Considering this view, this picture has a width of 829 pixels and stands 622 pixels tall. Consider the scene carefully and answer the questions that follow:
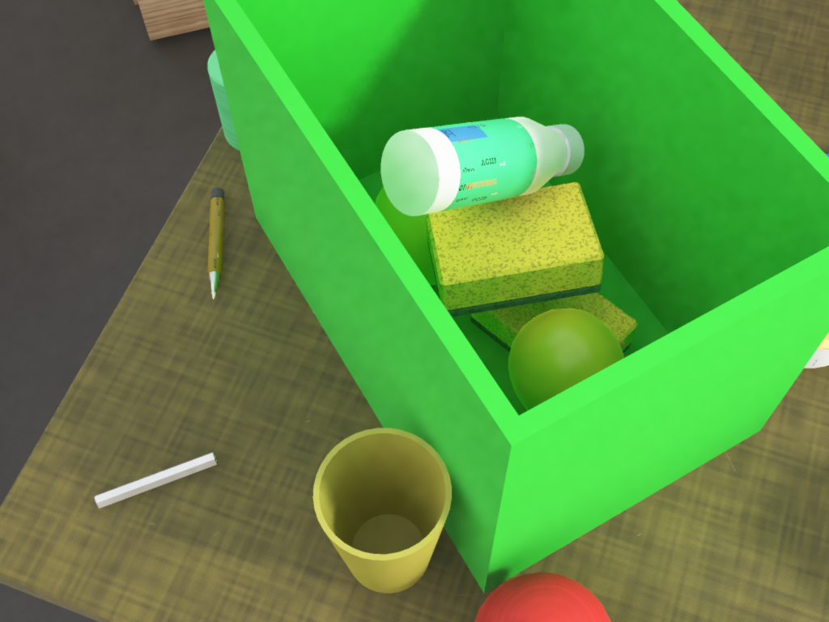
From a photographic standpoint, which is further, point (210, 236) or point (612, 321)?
point (210, 236)

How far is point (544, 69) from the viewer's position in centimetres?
67.1

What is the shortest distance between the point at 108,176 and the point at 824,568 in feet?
4.852

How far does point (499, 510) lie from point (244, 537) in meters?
0.202

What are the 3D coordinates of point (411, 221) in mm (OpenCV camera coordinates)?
(-2, -54, 641)

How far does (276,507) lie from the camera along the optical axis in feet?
2.066

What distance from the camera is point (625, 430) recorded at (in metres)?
0.484

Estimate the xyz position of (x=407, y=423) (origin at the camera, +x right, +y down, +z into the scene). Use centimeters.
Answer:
(-0.4, 6.1, 57.9)

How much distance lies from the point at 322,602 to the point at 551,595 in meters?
0.140

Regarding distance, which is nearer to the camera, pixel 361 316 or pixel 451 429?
pixel 451 429

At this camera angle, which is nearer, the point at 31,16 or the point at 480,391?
the point at 480,391

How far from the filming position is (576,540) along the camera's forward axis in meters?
0.618

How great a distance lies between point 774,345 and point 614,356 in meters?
0.098

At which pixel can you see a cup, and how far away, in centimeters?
[383, 505], 61.3 centimeters

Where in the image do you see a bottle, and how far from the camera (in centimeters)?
[475,163], 54.9 centimeters

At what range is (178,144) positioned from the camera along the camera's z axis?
6.070 ft

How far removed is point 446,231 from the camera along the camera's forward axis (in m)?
0.601

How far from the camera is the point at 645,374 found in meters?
0.431

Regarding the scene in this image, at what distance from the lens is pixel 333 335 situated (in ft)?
2.182
